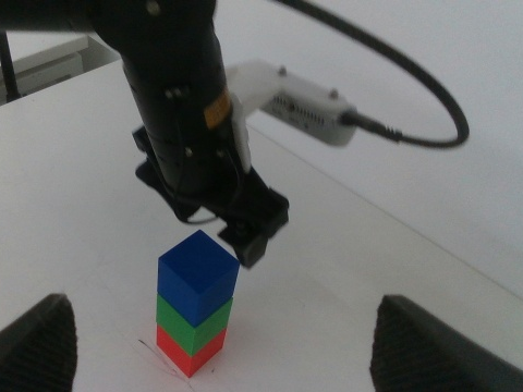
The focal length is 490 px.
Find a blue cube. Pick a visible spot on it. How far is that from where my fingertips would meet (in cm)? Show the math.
Where the fingertips would meet: at (224, 331), depth ≈ 11.9 cm
Blue cube: at (197, 267), depth ≈ 39.2 cm
Forward = object depth - fingertip depth = 39.2 - 11.9 = 27.3 cm
Right of the fingertips ≈ -0.5 cm
Down from the fingertips ≈ 2.3 cm
Total distance = √(forward² + right² + down²) = √(27.3² + (-0.5)² + 2.3²) = 27.4 cm
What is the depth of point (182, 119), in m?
0.269
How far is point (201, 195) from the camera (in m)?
0.328
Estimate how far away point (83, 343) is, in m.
0.502
